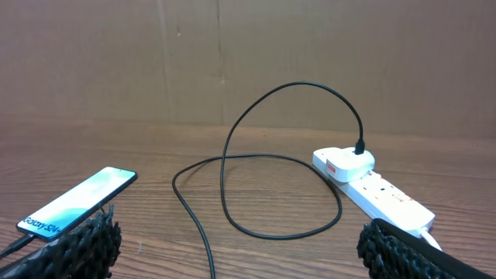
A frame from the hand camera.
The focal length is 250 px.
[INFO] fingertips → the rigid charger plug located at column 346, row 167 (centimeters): 31.2
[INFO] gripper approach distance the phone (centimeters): 20.2
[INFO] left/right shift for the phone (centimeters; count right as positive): -26.3
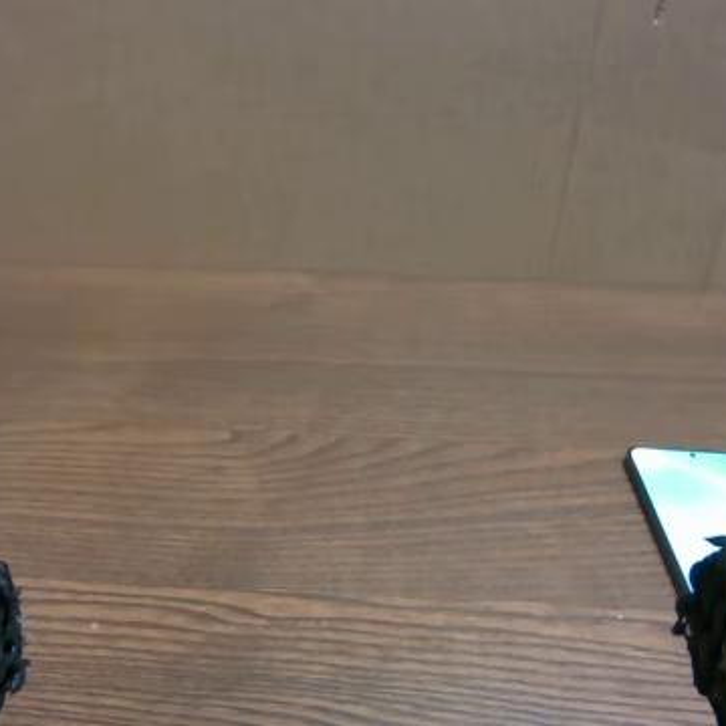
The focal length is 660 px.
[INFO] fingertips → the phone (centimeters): 32.8
